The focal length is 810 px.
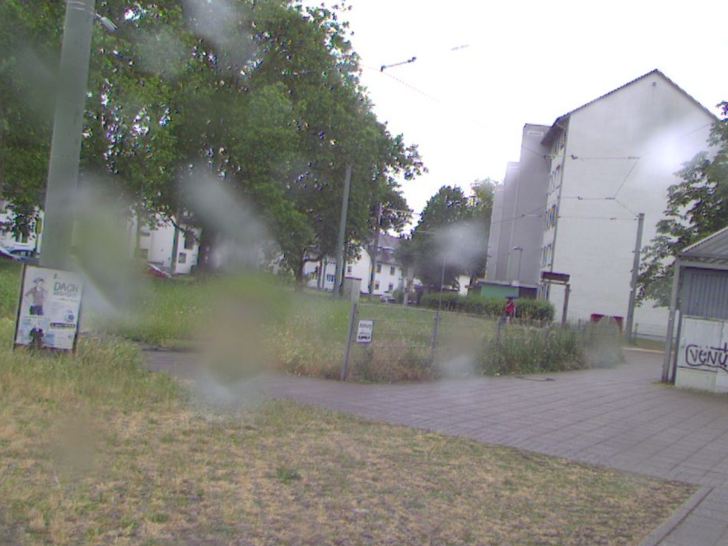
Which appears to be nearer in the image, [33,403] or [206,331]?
[33,403]

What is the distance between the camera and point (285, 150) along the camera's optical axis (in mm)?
34607

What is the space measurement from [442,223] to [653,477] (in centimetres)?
6903

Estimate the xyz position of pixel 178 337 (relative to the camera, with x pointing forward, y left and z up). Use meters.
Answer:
(15.66, 3.53, -1.19)

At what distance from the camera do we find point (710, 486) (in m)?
7.01

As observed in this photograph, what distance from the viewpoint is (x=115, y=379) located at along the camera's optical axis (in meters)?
8.88

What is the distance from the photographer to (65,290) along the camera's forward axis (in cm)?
934

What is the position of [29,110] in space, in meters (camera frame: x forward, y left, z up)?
(23.32, 9.25, 4.30)

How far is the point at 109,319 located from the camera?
15542 mm

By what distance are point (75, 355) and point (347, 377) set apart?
13.2ft

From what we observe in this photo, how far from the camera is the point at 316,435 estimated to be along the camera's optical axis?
24.9ft

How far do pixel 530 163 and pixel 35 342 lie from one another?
57.3 meters

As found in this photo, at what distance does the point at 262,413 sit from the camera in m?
8.32

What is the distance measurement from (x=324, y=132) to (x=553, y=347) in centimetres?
2788

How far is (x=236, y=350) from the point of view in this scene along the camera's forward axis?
543 inches

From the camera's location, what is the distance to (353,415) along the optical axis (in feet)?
28.5

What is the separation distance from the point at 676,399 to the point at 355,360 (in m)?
5.44

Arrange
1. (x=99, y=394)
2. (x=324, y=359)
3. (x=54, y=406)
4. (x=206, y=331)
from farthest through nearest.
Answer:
(x=206, y=331) → (x=324, y=359) → (x=99, y=394) → (x=54, y=406)

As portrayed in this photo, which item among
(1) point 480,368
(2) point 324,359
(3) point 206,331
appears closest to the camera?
(2) point 324,359

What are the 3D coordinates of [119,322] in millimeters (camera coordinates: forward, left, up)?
(15551, 4579, -912)

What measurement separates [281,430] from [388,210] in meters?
50.8

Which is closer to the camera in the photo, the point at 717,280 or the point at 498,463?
the point at 498,463

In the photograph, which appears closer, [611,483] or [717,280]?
[611,483]
